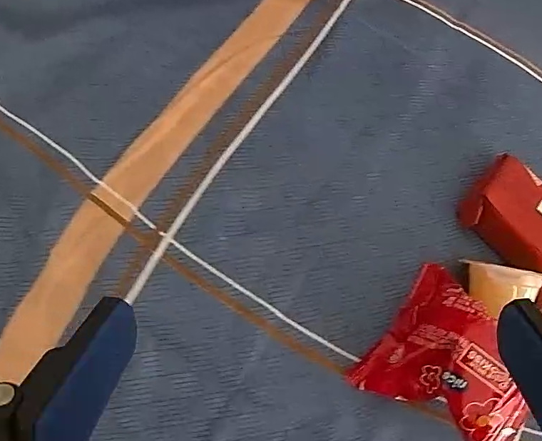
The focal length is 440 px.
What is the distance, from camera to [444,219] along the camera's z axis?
21.4 cm

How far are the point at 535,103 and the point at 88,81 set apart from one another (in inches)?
11.01

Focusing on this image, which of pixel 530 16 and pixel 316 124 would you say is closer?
pixel 316 124

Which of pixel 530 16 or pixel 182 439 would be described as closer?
pixel 182 439

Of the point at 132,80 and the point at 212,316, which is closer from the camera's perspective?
the point at 212,316

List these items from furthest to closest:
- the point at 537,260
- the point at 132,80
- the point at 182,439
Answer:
the point at 132,80
the point at 537,260
the point at 182,439

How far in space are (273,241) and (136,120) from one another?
0.094 meters

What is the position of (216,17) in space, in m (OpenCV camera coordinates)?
(-0.035, -0.122, 0.245)

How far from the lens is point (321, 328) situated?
19.1 cm

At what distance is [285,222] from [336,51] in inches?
4.39

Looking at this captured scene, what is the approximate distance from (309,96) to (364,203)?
2.61 inches

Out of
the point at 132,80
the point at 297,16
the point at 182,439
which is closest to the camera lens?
the point at 182,439

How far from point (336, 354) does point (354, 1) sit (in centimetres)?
21.8

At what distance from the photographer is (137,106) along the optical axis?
21.9 cm

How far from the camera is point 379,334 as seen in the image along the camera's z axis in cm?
19.3

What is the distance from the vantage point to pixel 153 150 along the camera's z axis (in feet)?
0.694

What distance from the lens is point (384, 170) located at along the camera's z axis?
22.0 centimetres

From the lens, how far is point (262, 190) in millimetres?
210

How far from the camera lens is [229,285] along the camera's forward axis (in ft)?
0.636

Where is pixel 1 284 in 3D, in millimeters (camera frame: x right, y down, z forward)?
(-129, 33, 180)

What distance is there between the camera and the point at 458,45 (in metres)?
0.256

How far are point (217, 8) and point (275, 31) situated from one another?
40mm

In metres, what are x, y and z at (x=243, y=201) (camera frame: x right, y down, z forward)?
(-0.013, -0.009, 0.208)
